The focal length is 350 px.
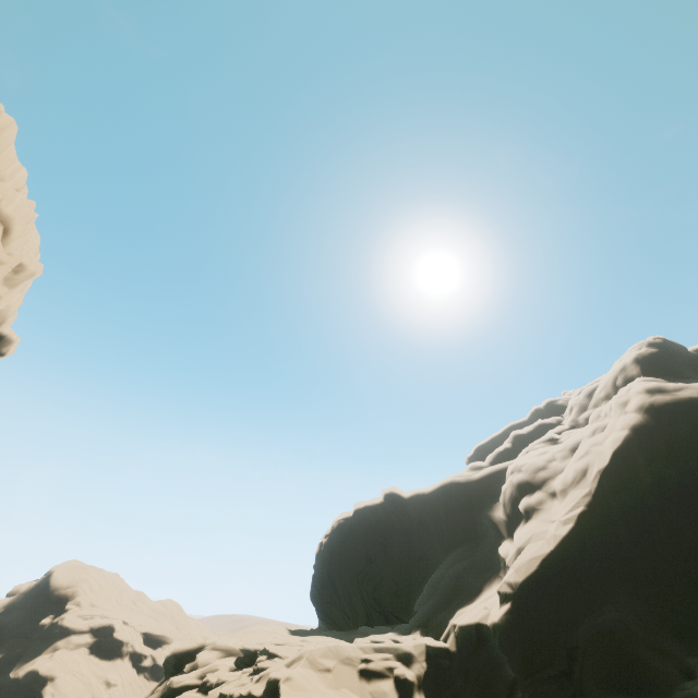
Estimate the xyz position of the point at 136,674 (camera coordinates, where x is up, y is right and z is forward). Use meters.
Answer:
(-55.94, -36.45, 59.97)

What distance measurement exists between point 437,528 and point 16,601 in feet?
291

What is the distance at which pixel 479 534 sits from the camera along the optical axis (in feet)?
98.3

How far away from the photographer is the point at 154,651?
64.3 meters

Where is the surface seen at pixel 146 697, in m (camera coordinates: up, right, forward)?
(-26.49, -15.38, 26.53)

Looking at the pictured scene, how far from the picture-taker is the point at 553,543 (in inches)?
719

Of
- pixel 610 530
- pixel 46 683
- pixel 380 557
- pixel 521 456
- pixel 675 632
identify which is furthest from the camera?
pixel 46 683

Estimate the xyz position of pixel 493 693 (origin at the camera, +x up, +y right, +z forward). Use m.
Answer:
(-15.75, 6.62, 15.98)

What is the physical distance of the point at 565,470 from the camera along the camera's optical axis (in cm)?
2411

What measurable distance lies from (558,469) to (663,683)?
14.0m

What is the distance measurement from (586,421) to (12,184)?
51.4 metres

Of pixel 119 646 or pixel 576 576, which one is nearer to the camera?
pixel 576 576

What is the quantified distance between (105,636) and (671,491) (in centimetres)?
8478

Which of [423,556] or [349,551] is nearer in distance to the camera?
[423,556]

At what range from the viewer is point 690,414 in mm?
20062

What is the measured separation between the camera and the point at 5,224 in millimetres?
22094

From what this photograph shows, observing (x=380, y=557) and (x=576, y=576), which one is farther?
(x=380, y=557)

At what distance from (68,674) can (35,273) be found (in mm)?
64399

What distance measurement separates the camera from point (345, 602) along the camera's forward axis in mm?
36156

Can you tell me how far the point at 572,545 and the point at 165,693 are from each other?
24.5m

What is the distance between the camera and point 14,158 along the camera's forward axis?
24953 mm

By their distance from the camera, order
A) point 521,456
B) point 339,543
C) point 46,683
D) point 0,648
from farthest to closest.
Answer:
point 0,648 → point 46,683 → point 339,543 → point 521,456

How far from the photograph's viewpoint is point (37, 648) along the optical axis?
58188 millimetres
